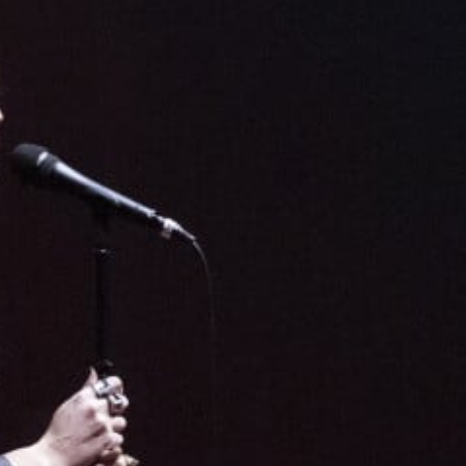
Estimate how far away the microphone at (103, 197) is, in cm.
519.1
